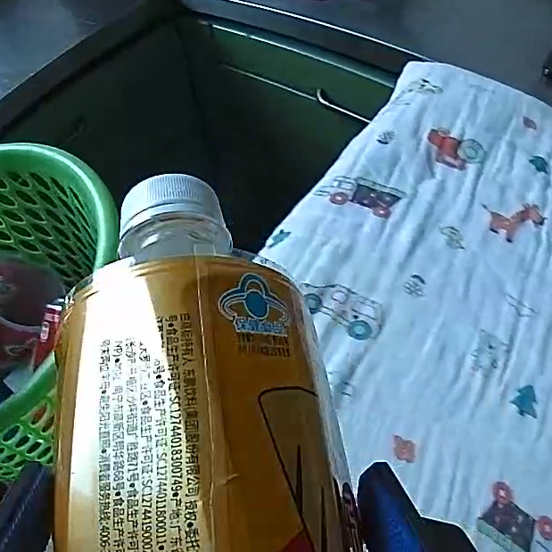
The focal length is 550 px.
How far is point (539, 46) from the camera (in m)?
0.426
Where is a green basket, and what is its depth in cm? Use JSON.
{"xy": [33, 201], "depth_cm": 44.5}
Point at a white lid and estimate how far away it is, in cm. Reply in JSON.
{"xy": [157, 197], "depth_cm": 14.3}
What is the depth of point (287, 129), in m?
0.653
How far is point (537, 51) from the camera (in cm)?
42.3
